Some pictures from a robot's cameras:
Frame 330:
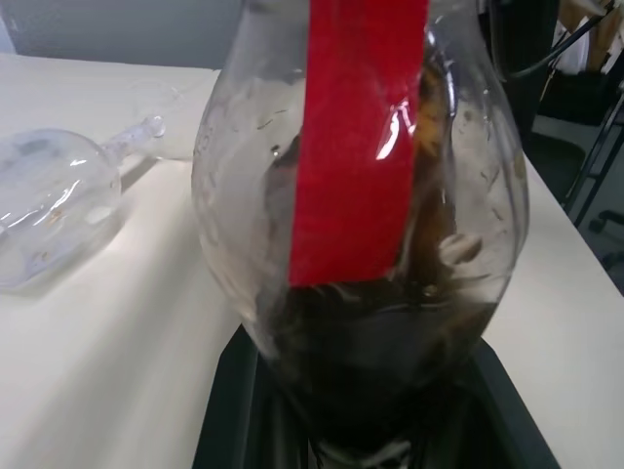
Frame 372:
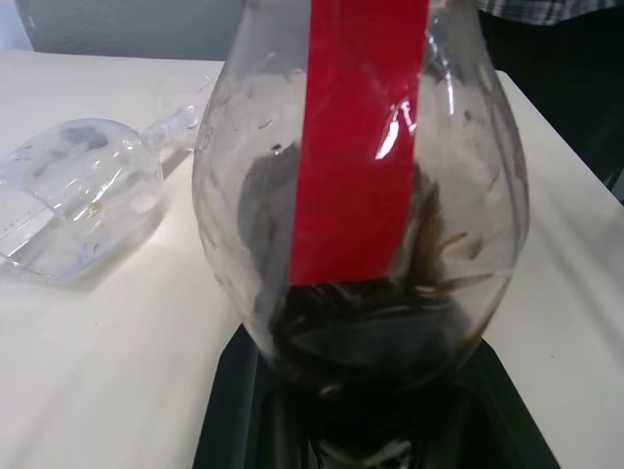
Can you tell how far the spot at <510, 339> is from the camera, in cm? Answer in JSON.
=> {"answer_cm": 16.8}
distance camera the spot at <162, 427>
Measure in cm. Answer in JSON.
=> {"answer_cm": 13.9}
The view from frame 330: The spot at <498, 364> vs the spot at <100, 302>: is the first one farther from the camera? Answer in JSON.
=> {"answer": false}
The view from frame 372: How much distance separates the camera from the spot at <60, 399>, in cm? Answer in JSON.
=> {"answer_cm": 14.6}
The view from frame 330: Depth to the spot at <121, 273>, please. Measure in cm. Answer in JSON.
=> {"answer_cm": 19.8}
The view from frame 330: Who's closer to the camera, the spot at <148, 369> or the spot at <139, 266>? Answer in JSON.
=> {"answer": "spot at <148, 369>"}
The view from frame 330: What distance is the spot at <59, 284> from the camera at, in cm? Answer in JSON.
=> {"answer_cm": 18.8}
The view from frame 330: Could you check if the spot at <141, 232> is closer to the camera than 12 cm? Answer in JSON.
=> {"answer": false}
